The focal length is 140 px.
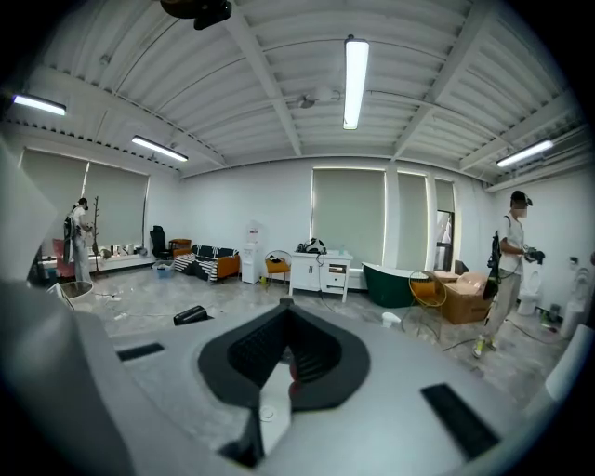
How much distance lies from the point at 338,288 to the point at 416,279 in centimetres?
125.9

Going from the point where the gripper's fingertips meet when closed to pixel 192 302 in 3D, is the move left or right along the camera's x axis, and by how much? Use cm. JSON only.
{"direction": "left", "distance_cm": 146.0}

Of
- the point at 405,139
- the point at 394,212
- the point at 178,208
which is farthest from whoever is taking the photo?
the point at 178,208

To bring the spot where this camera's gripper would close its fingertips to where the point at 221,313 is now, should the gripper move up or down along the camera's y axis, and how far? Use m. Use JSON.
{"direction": "down", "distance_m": 0.976}

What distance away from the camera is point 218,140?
2.233 meters

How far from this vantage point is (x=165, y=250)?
2982 millimetres

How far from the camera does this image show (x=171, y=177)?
10.543ft

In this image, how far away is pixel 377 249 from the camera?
2510mm

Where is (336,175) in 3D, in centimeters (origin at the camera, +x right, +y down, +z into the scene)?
(96.0, -128.7, 267.4)

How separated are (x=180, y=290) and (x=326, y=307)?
98.86 inches

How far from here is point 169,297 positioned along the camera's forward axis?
1.710 meters

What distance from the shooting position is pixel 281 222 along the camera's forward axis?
9.472 ft

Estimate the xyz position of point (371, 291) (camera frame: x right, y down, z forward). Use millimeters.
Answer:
(1406, 931, 2119)

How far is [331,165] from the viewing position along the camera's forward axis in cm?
263.5

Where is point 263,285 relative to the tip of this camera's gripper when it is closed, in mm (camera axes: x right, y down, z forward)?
(-527, 943, 2653)

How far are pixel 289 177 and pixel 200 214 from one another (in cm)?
255.9

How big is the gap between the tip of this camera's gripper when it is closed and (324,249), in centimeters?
228.2

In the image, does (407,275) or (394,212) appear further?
(394,212)

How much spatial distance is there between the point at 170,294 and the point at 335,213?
3.357 meters

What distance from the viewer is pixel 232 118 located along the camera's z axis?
5.540ft

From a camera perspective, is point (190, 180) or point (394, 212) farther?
point (190, 180)

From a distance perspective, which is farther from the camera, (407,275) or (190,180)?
(190,180)

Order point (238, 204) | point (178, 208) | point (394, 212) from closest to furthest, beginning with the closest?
point (394, 212), point (238, 204), point (178, 208)

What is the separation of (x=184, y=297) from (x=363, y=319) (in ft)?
9.024

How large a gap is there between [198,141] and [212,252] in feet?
8.265

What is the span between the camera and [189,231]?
3.517m

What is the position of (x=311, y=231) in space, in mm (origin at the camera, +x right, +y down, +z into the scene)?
(452, -111, 2820)
